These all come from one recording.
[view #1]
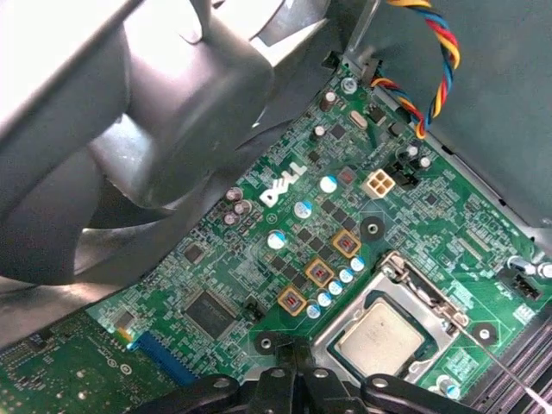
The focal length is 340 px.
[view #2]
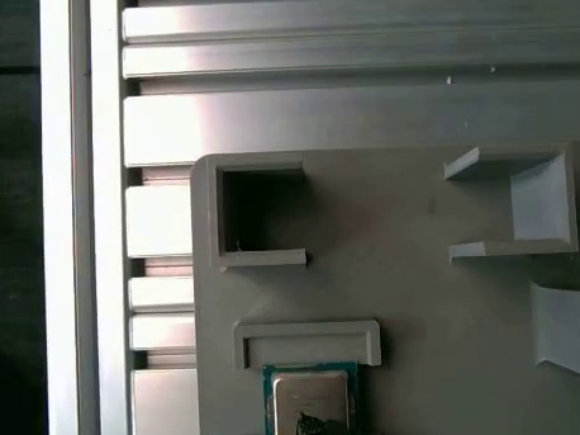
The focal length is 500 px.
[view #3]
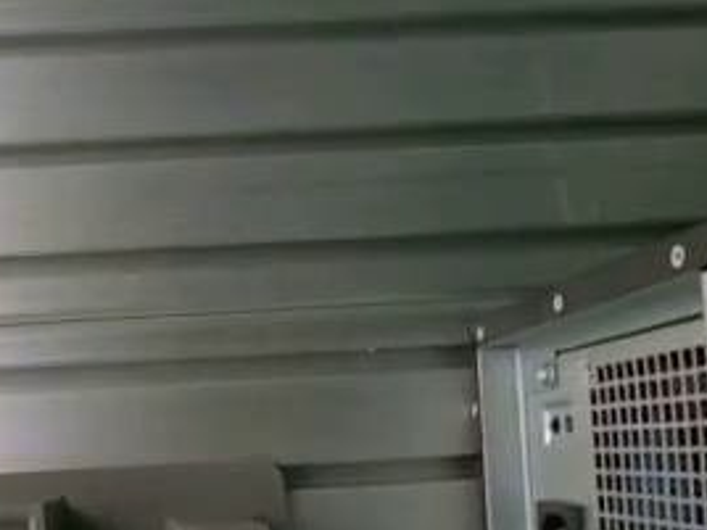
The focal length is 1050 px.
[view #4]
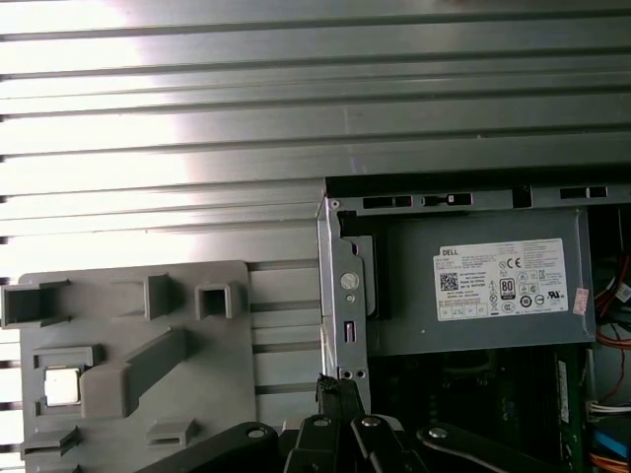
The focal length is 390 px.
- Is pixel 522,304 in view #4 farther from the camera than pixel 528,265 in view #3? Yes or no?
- no
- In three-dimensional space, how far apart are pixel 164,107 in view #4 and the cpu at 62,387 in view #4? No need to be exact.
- about 0.28 m
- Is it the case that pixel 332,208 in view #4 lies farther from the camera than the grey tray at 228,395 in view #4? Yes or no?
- no
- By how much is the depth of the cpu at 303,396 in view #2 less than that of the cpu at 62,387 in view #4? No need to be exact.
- 0.16 m
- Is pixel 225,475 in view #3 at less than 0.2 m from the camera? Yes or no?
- no
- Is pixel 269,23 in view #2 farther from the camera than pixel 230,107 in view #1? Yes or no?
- yes
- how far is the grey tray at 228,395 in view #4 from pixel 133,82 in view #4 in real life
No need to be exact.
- about 0.32 m
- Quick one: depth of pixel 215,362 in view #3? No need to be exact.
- about 0.37 m
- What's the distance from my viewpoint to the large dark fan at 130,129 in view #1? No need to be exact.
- about 0.05 m
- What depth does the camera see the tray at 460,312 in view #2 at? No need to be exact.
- about 0.21 m
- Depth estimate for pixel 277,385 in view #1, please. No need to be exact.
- about 0.10 m
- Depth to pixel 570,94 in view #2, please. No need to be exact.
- about 0.22 m
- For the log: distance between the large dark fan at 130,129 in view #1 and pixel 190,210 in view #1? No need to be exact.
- about 0.06 m
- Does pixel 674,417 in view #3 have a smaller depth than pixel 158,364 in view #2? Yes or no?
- no
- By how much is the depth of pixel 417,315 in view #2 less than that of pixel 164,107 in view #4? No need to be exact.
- 0.18 m
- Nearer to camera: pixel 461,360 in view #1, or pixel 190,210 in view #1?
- pixel 190,210 in view #1
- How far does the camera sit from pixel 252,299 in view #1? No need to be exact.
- about 0.16 m
